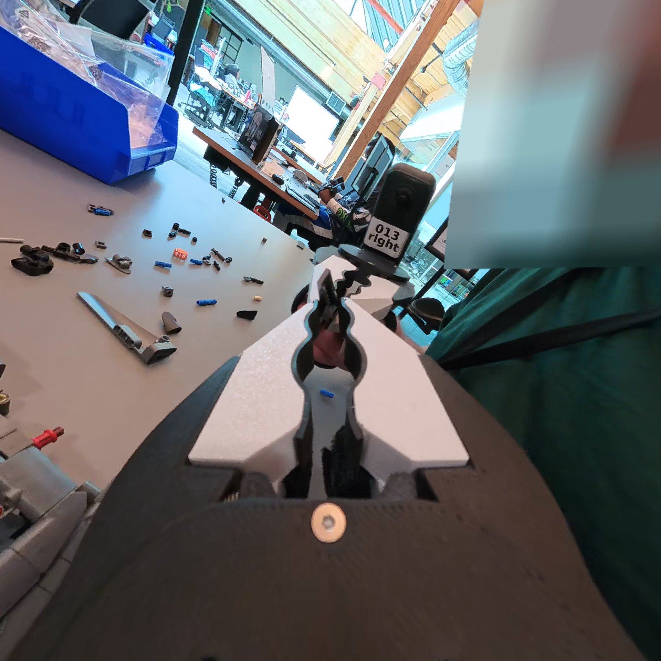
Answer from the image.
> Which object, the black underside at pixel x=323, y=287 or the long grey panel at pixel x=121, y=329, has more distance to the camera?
The long grey panel
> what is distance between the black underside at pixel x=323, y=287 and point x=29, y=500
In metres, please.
0.142 m
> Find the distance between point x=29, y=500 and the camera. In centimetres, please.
10.1 cm
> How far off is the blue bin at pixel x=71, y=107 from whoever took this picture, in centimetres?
31.6 cm
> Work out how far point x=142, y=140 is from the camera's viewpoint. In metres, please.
0.419 m
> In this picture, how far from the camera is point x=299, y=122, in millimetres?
4976 mm
